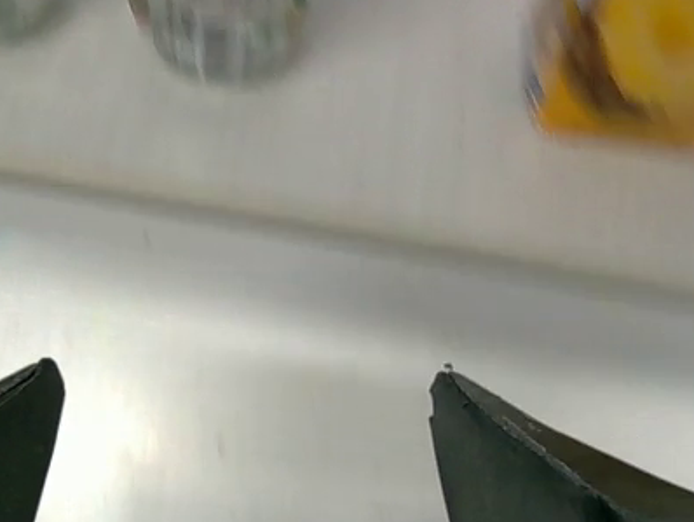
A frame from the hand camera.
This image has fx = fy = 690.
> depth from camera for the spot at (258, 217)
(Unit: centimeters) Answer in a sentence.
It's about 24.7 cm away.
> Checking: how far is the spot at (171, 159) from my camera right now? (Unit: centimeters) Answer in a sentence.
It's 23.9 cm away.
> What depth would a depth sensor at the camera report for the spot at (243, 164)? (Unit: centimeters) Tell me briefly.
Roughly 24.4 cm from the viewpoint.
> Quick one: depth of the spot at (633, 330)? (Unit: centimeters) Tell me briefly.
32.2 cm.
